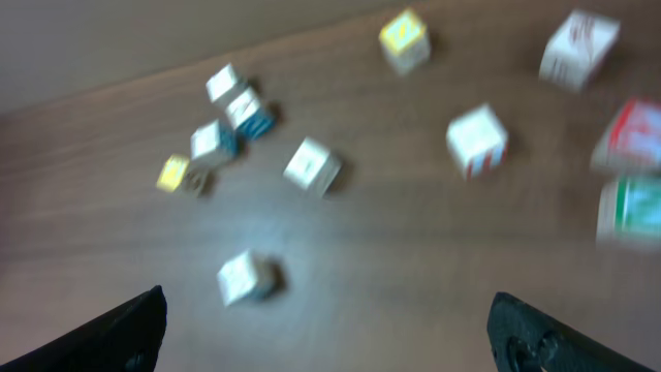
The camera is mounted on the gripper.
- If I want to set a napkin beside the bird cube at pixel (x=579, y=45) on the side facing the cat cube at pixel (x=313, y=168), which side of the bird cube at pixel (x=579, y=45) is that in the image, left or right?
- left
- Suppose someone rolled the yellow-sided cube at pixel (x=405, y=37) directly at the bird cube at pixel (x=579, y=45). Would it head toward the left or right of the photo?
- right
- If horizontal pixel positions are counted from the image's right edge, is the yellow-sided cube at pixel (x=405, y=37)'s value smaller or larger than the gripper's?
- smaller
